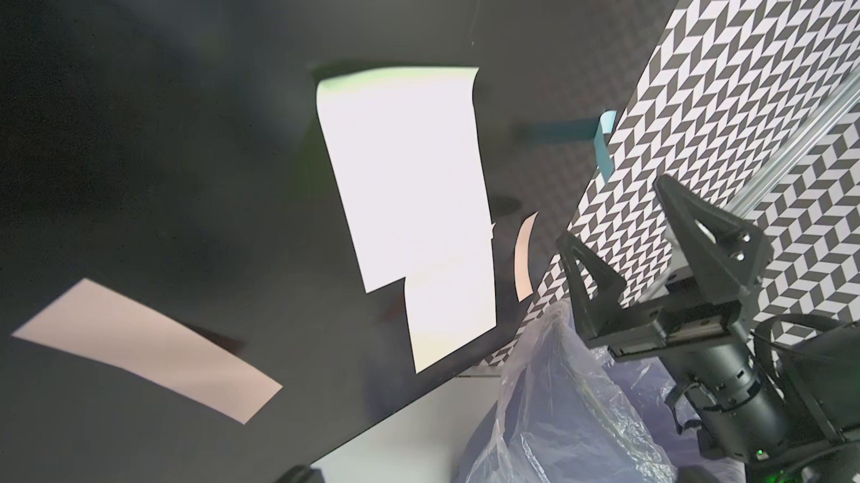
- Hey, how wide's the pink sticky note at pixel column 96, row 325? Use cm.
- about 2.2 cm
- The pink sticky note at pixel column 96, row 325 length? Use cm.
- about 9.2 cm
